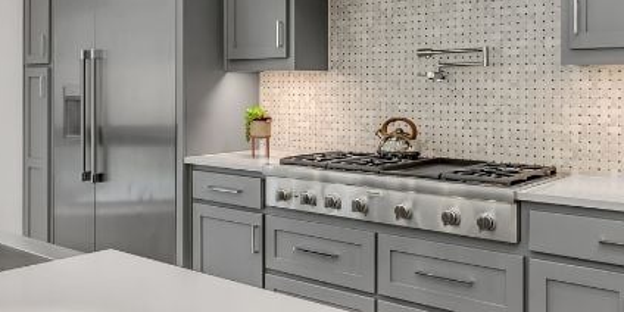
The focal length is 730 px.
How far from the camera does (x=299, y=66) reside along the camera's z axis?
359cm

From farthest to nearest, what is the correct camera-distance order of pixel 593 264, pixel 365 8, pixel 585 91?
pixel 365 8 → pixel 585 91 → pixel 593 264

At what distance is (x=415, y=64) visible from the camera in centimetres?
350

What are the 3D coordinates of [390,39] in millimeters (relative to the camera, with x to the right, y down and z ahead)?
(374, -572, 3561)

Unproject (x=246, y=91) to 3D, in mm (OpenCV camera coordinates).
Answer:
(-370, -359, 4020)

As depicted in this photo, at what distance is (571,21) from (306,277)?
4.86 feet

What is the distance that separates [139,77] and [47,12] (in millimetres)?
1010

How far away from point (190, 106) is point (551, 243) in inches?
72.5

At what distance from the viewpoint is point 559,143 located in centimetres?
316

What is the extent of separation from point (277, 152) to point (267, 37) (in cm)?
64

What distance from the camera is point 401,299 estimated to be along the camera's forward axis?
297 cm

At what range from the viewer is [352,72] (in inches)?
147

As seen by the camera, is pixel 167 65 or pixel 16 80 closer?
pixel 167 65

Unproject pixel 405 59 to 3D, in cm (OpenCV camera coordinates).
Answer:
(44, -47, 353)

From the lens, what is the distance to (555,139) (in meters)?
3.17

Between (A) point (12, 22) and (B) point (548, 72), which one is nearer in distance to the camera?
(B) point (548, 72)

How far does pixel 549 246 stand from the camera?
8.59 feet

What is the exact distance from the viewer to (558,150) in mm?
3169

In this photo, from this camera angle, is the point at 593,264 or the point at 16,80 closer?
the point at 593,264

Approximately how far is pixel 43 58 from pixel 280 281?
7.30 ft

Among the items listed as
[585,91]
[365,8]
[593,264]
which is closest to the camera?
[593,264]

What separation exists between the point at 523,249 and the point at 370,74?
1.30 meters

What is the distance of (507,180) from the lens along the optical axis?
2746 mm
